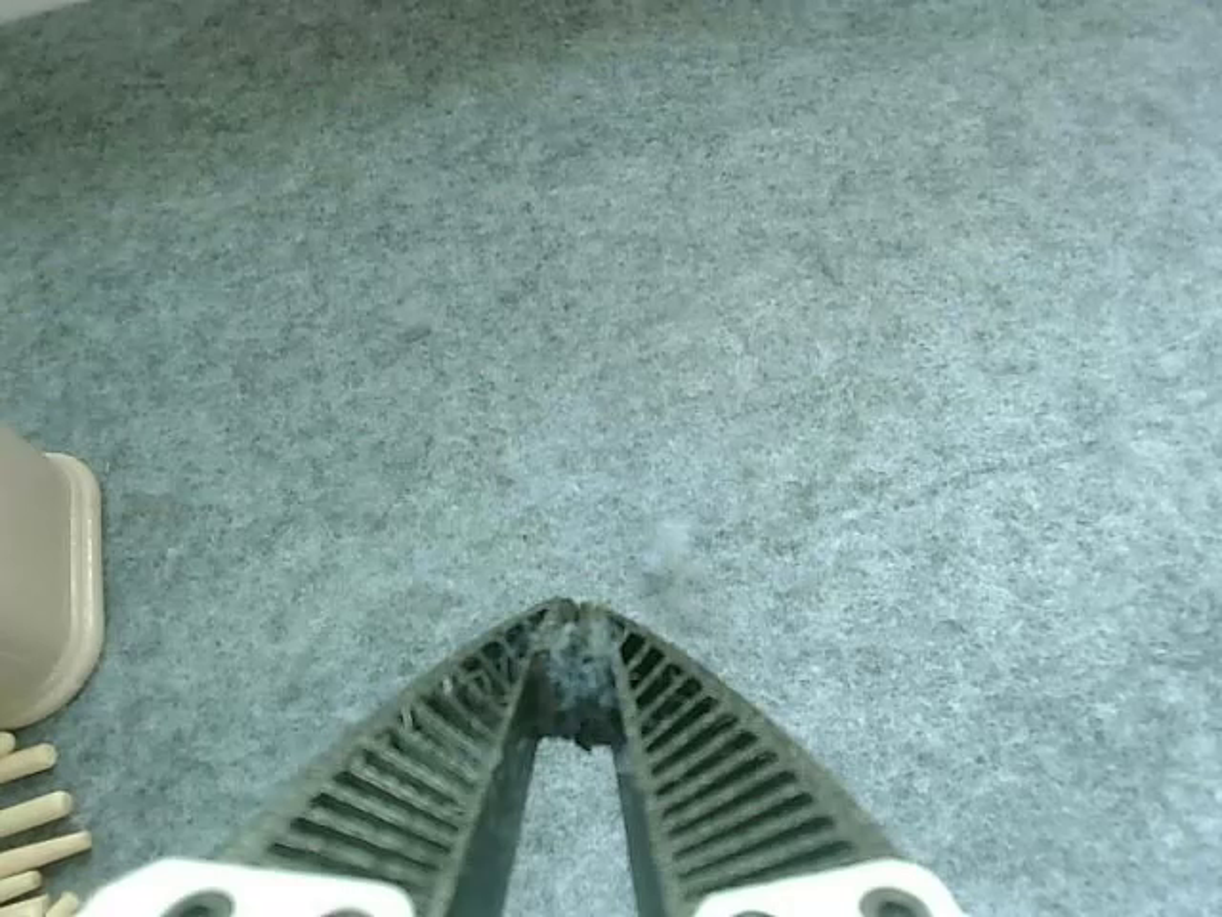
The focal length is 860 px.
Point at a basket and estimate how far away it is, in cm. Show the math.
Location: (41, 574)
Edge pixels: (52, 453), (52, 713)
Span in pixels = 713 - 453 = 260 px
Actual span ≈ 6.5 cm
Depth = focal length · actual span / span in pixels = 860 · 6.5 / 260 = 21.5 cm
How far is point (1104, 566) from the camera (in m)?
0.201
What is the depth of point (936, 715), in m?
0.187
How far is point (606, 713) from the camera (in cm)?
10.7
